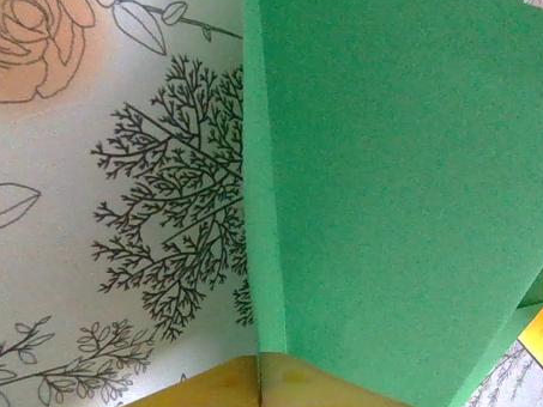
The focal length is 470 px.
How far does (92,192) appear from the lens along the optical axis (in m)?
0.083

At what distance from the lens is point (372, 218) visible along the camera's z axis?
0.370 feet

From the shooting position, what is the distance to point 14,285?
0.077 m

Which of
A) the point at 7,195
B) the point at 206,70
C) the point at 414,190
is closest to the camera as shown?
the point at 7,195

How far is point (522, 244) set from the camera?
0.414 feet

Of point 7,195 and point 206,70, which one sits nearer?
point 7,195

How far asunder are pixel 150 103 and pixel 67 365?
0.052 metres

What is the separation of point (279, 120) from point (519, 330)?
0.122m

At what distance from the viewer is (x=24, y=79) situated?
0.237 feet

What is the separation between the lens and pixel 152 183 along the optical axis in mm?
91

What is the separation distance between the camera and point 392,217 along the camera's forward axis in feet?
0.374

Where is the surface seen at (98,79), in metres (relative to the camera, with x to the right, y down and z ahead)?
(-0.030, -0.022, 0.080)

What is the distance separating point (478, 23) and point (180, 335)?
9.9 cm

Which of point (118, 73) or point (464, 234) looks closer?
point (118, 73)

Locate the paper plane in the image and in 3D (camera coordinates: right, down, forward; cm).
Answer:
(404, 182), at (3.2, -0.5, 11.4)

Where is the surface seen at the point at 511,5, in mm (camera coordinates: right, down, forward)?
(56, -46, 111)

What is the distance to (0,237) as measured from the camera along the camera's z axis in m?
0.074

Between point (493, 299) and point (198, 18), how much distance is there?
0.103 m
